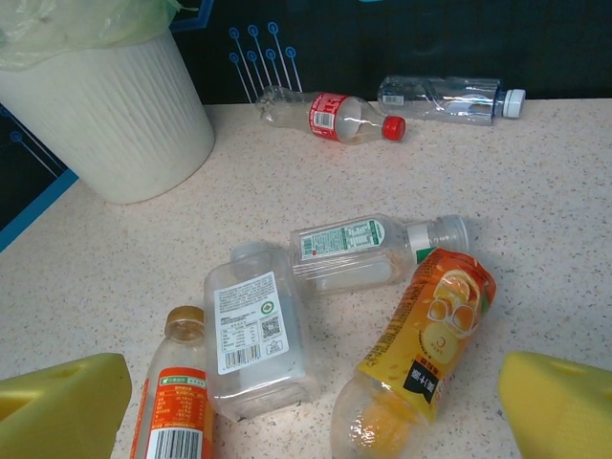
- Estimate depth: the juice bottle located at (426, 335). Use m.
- The image puts the juice bottle located at (426, 335) at a depth of 0.263 m.
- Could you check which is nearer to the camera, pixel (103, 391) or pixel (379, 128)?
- Between pixel (103, 391) and pixel (379, 128), the one more in the foreground is pixel (103, 391).
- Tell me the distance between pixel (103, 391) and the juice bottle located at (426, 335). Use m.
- The distance separating pixel (103, 391) and the juice bottle located at (426, 335) is roughly 0.225 m.
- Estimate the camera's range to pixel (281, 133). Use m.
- From the viewpoint of this photo, pixel (281, 133) is 0.597 m away.
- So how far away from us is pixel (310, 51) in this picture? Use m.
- The depth of pixel (310, 51) is 0.572 m.
